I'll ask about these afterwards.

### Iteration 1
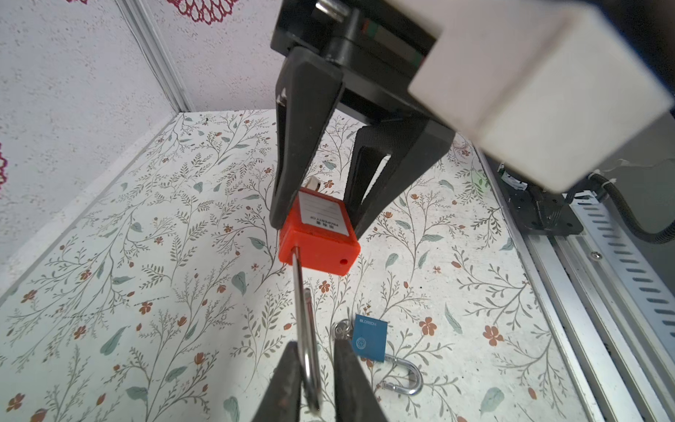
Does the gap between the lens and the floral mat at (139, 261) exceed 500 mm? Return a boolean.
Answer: false
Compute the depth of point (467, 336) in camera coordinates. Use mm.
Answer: 271 mm
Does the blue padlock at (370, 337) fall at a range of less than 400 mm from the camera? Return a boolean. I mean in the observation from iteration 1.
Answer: true

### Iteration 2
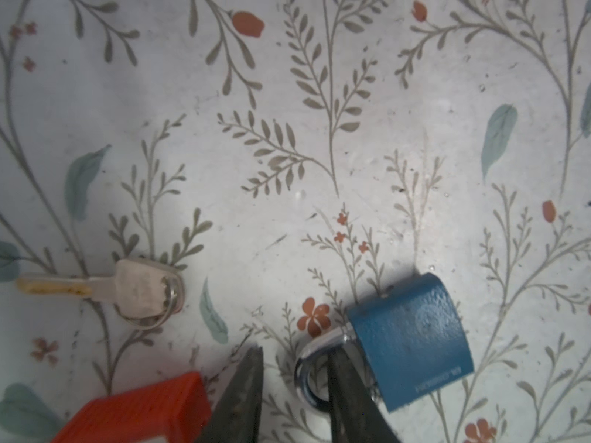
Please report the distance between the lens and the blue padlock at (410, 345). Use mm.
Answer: 86 mm
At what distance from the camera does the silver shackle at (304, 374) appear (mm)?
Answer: 95 mm

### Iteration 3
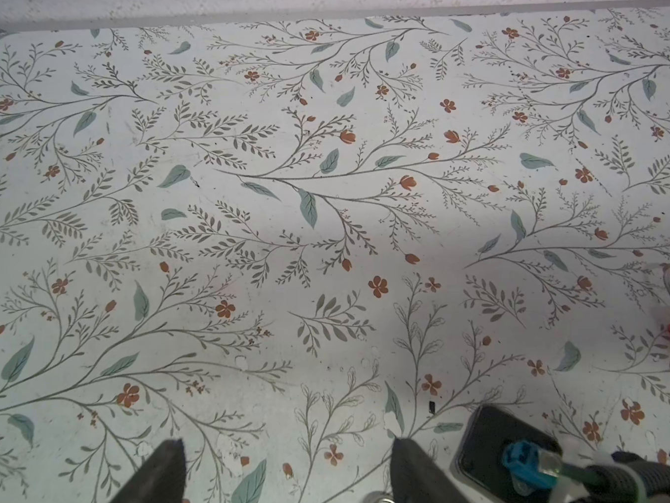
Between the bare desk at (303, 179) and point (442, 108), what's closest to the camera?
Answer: the bare desk at (303, 179)
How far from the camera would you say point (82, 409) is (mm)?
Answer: 212 mm
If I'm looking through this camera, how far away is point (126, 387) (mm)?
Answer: 222 mm

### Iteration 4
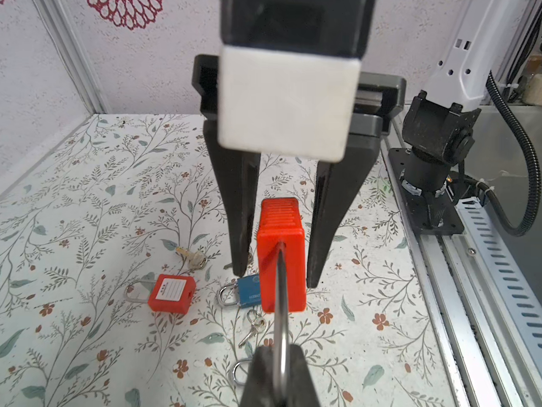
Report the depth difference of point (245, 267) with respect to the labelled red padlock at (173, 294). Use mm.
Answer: -186 mm
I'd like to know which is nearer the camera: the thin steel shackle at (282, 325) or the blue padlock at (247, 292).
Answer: the thin steel shackle
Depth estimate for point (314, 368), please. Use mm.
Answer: 300 mm

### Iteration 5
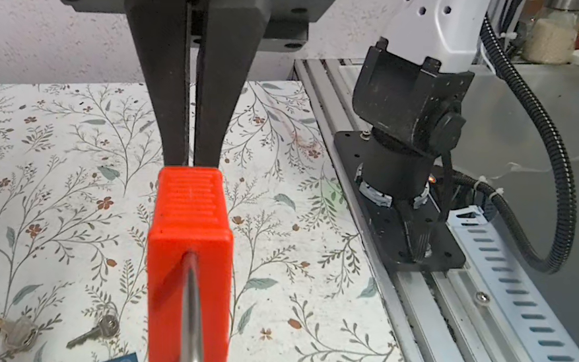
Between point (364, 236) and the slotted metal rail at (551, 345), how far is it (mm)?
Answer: 154 mm

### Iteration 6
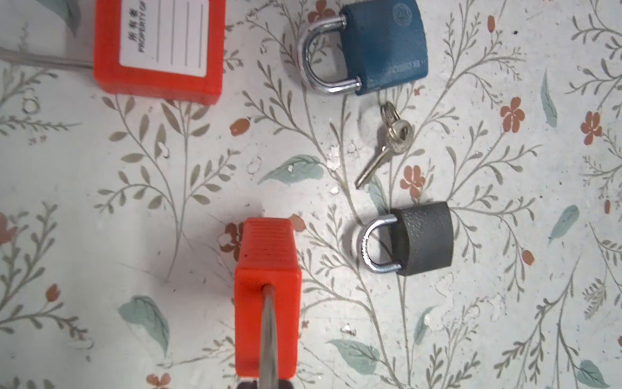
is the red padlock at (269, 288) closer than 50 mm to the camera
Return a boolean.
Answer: false
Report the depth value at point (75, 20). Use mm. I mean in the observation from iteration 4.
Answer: 665 mm
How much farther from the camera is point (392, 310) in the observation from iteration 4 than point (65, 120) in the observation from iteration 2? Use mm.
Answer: 252 mm
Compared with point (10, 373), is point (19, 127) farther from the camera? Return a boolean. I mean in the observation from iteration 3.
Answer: true
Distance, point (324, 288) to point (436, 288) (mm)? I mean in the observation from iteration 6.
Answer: 67 mm
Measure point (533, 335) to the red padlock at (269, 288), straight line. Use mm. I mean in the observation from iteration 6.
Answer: 199 mm
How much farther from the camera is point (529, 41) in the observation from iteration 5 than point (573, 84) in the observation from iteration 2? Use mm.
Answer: 707 mm
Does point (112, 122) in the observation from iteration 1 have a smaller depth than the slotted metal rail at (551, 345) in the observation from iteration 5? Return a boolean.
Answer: false
